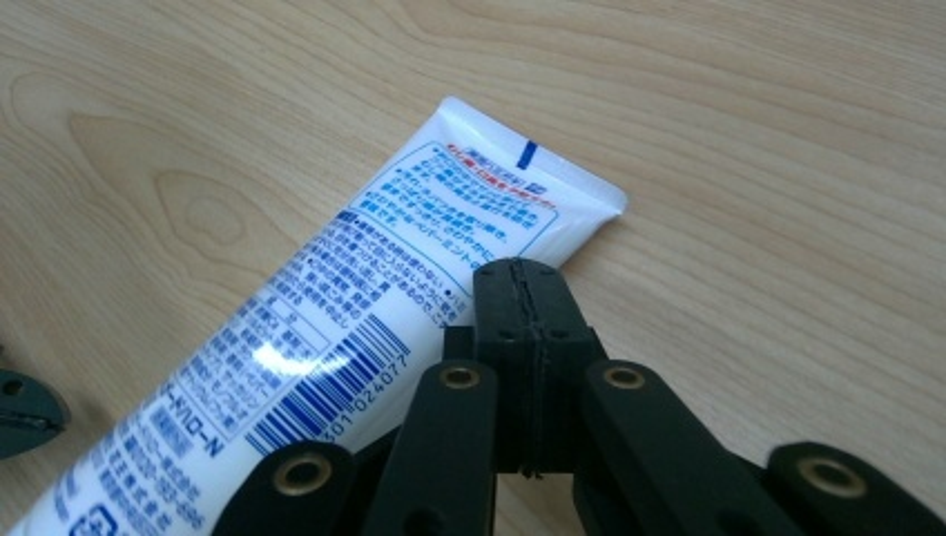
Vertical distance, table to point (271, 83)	0cm
